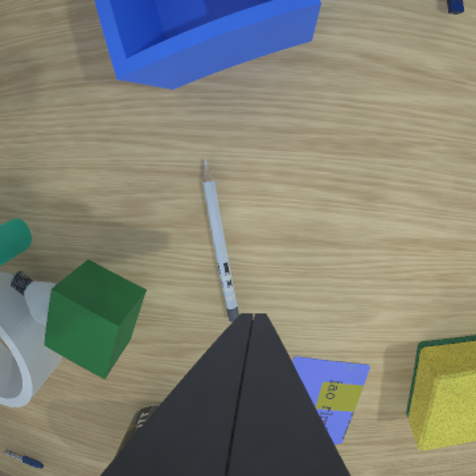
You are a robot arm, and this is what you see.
L/R of the bulb w.r.t. gripper - left
left/right shift for the spot at (239, 209) - 1.4 centimeters to the left
jaw tip to the block at (93, 317) distance - 10.6 centimeters
the pencil L/R of the fingertips - left
in-plane offset from the tool axis to the card - 4.4 centimeters to the right / 11.3 centimeters down
